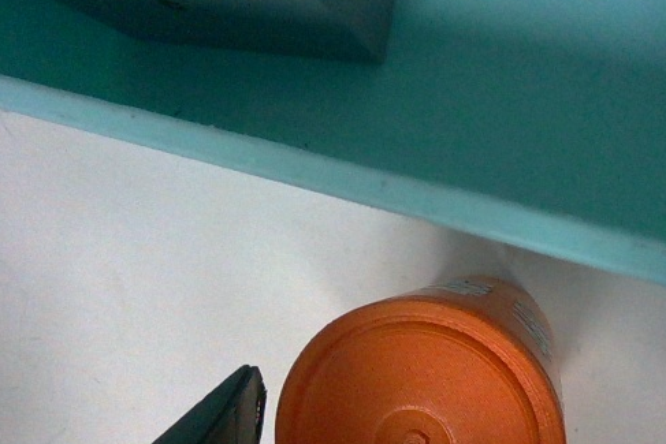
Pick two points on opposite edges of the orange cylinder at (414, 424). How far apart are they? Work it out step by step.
Physical size ≈ 4.6 cm
Edges: (276, 427), (562, 421)
Apparent size = sqrt((562 - 276)^2 + (427 - 421)^2) = 286 px
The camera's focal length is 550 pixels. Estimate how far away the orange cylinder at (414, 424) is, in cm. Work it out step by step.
Distance = focal length * physical size / apparent size = 550 * 4.6 / 286 = 8.8 cm
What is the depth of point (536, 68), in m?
0.157
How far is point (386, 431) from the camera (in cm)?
8.6
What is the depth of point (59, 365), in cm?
19.8
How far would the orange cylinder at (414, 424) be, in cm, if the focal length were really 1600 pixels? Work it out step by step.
Distance = focal length * physical size / apparent size = 1600 * 4.6 / 286 = 25.7 cm
